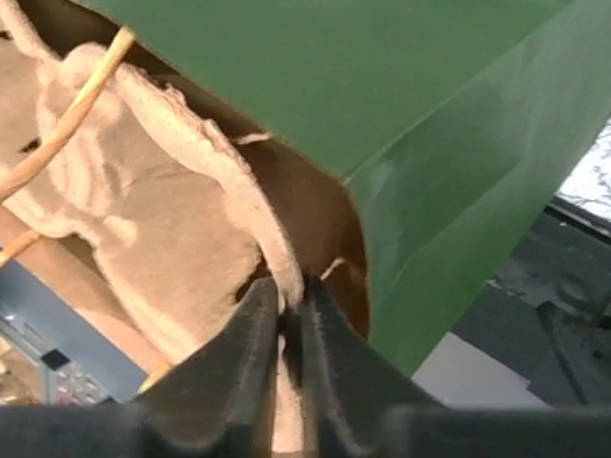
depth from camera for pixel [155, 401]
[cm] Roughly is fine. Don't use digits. eight centimetres
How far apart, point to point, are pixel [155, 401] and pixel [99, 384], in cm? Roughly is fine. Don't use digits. eighty-one centimetres
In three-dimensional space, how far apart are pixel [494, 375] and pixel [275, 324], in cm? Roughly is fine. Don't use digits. thirty-nine centimetres
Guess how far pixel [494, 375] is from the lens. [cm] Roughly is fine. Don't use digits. forty-seven centimetres
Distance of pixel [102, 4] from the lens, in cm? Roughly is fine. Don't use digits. fifteen centimetres
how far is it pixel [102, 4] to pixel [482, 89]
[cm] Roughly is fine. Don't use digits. nine centimetres
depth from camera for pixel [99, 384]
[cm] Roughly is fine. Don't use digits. eighty-four centimetres
